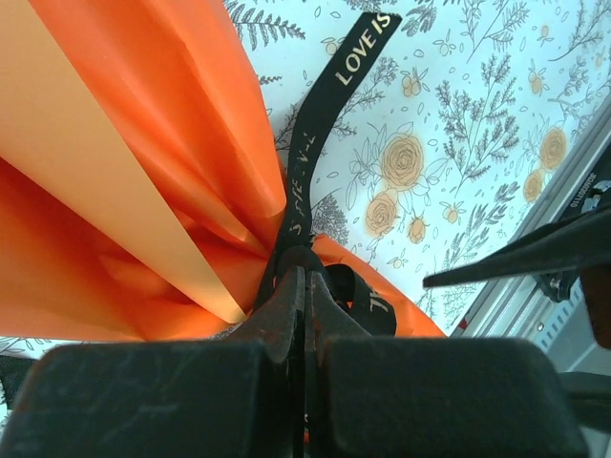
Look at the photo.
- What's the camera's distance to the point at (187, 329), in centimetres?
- 16.3cm
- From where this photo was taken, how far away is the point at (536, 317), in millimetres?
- 391mm
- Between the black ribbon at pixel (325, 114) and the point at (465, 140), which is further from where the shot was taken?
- The point at (465, 140)
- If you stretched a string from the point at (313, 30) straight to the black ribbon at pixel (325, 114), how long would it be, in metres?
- 0.049m
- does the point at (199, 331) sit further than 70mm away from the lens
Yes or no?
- Yes
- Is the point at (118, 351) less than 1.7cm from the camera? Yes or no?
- No
